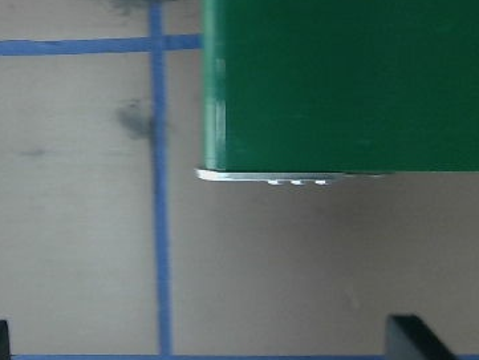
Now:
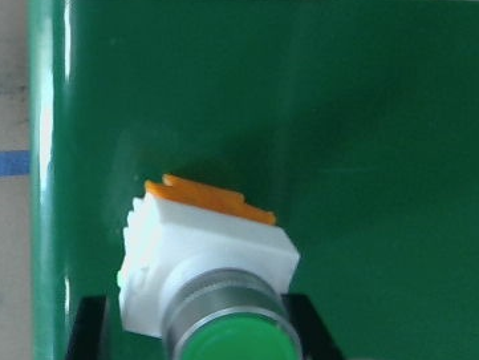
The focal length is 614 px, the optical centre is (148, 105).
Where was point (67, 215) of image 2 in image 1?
[221, 27]
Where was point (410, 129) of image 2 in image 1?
out of view
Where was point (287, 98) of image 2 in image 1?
out of view
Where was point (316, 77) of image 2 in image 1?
out of view
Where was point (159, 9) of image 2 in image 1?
out of view
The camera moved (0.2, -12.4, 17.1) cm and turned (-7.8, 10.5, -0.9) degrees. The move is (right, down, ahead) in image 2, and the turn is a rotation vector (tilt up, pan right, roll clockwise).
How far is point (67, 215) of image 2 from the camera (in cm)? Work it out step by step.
Same point in image 1: (221, 27)
Lens distortion: small
Without the rotation = (221, 27) rotated by (7.8, -10.5, 0.9) degrees = (110, -59)
Parallax in y = -59 - 215 = -274 px
Pixels from centre = -59 - 105 = -164 px
Depth = (focal length · move down - pixels from centre · move ahead) / parallax = (614 · (-12.4) - (-164) · 17.1) / (-274) = (-7613.6 - (-2804.4)) / (-274) = -4809.2 / (-274) = 17.6 cm
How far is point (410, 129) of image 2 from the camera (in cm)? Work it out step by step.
Same point in image 1: out of view, so can't triangulate
Estimated depth ≈ 18.5 cm
